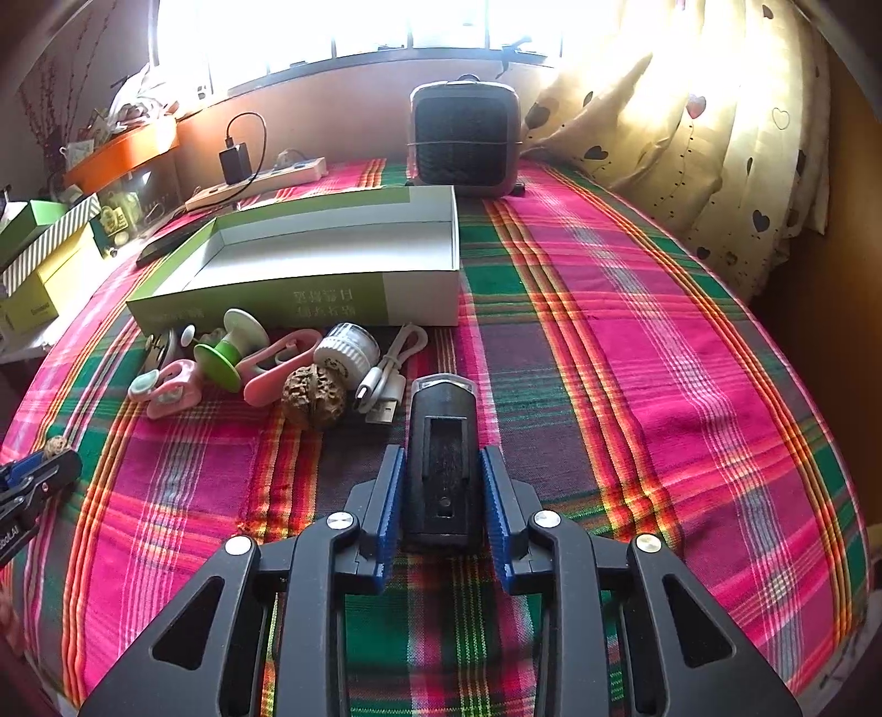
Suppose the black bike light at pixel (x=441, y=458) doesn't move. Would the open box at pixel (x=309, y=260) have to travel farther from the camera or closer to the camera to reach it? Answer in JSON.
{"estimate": "closer"}

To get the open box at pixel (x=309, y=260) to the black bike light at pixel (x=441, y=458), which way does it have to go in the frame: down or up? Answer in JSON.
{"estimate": "down"}

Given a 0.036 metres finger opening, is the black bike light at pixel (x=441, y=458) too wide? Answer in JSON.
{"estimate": false}

